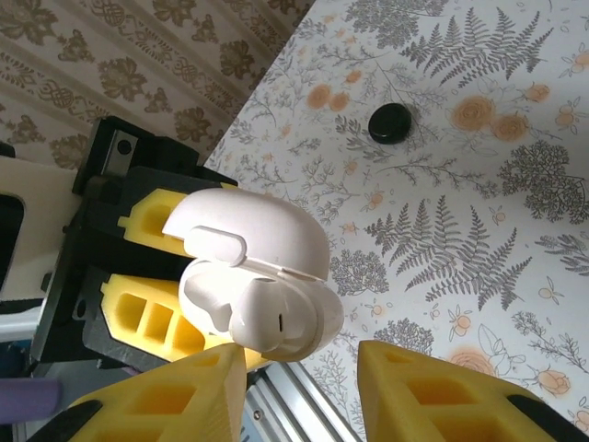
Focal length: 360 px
Q: need width of the earbud seen at <256, 324>
A: 0.012m.
Q: what depth is the lid seen at <232, 226> at
(A) 0.079m (B) 0.043m
A: (A)
